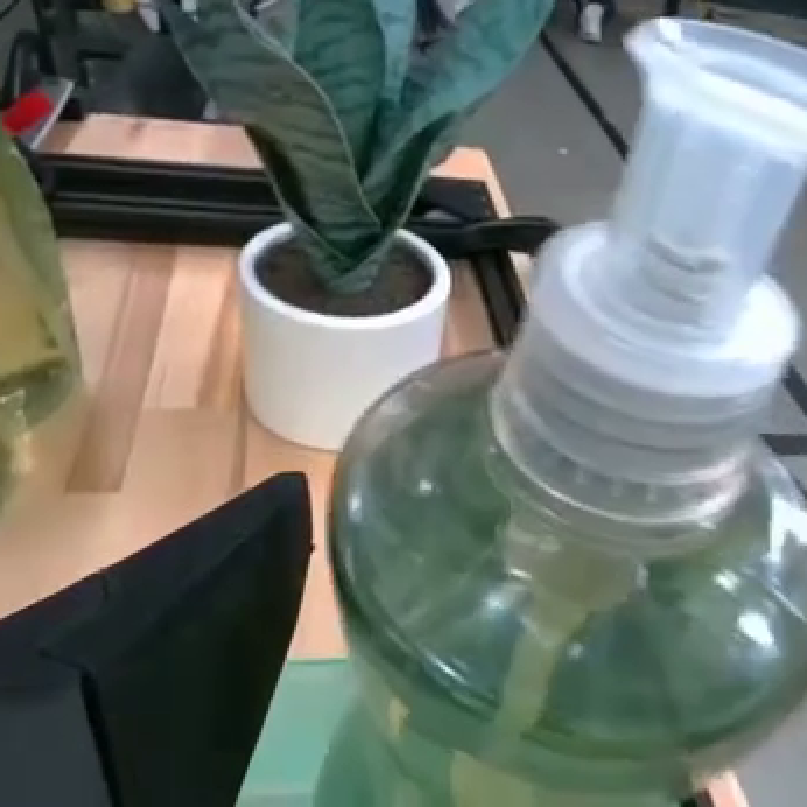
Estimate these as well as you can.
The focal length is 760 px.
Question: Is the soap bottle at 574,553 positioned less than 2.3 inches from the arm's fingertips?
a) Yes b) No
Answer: a

